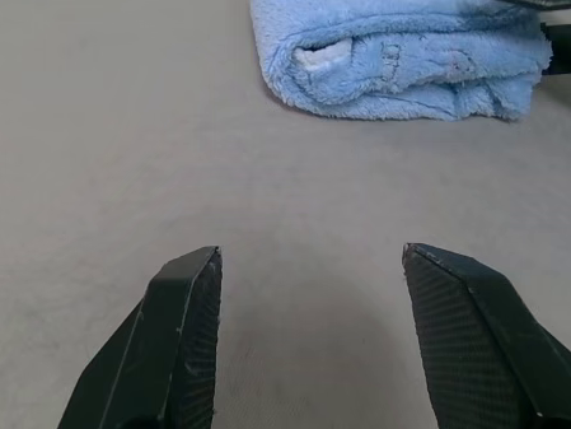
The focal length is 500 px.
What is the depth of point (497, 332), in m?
0.07
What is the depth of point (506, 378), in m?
0.06
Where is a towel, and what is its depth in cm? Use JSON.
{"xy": [371, 23], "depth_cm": 19.3}
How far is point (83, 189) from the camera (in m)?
0.18
